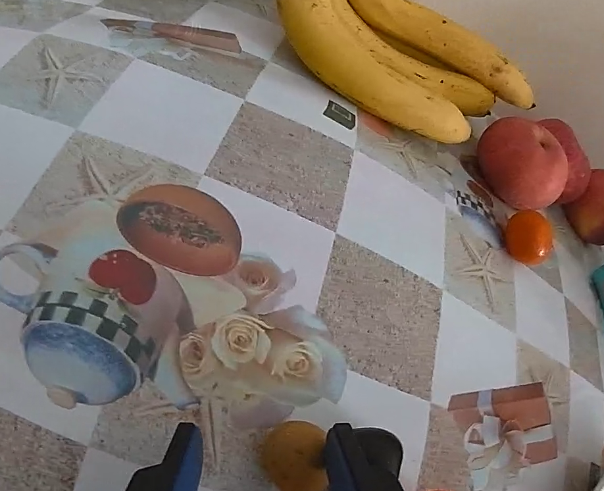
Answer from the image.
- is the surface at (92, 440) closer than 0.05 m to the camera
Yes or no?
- no
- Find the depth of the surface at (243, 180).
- 18.4 cm
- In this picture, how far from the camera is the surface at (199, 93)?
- 20.3 cm
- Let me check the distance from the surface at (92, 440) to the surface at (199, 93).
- 17.5 cm
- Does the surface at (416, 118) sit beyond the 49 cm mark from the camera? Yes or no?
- no
